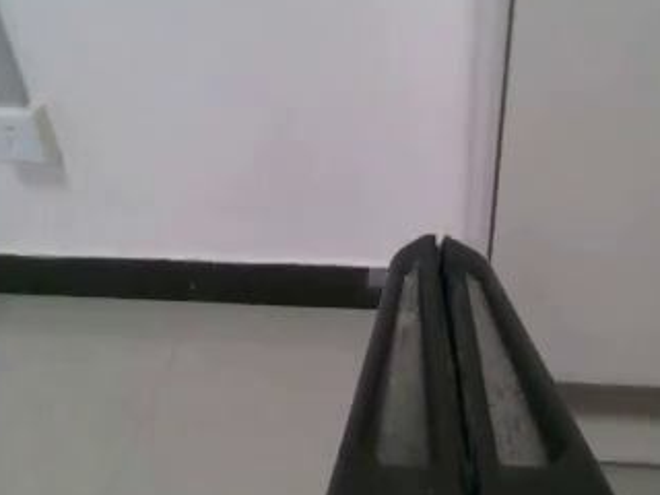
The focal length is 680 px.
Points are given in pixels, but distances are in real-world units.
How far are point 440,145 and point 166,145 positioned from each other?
31.0cm

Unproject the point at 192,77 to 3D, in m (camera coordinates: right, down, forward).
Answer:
(-0.144, -0.180, 0.738)

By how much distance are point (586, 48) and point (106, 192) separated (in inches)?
23.46

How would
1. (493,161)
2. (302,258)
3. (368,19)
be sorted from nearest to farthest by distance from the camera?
(493,161)
(368,19)
(302,258)

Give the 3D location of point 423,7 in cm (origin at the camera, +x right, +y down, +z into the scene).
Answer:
(9.2, -23.4, 66.1)

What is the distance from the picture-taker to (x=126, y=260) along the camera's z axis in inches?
34.13

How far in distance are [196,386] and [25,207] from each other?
0.313m

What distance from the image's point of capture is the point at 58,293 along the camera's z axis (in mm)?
909

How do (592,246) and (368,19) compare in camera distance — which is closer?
(592,246)

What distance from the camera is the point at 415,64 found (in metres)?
0.692

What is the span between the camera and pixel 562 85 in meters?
0.439

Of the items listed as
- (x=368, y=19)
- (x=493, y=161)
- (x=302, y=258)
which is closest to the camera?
(x=493, y=161)

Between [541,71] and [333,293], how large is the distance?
1.527 ft

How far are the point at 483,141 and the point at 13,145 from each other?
565mm

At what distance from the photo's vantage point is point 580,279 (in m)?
0.522

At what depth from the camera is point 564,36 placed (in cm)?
42.1

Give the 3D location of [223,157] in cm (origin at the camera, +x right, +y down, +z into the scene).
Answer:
(-11.9, -10.1, 78.2)

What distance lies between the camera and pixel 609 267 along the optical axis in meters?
0.513

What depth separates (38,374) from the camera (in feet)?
2.696

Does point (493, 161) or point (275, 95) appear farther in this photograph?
point (275, 95)

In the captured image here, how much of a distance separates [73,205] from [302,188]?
287 millimetres

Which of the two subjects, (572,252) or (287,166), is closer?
(572,252)

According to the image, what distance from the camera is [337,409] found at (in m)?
0.733
